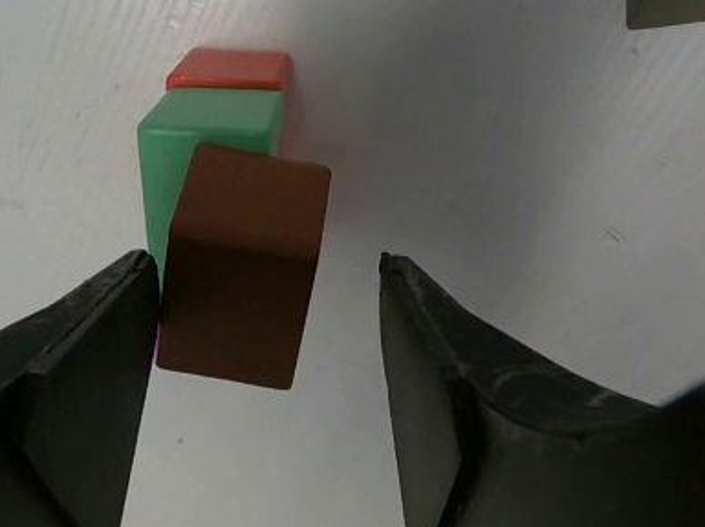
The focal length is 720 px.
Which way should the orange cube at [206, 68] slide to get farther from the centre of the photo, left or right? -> Left.
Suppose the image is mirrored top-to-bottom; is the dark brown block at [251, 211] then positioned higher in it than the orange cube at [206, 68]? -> Yes.
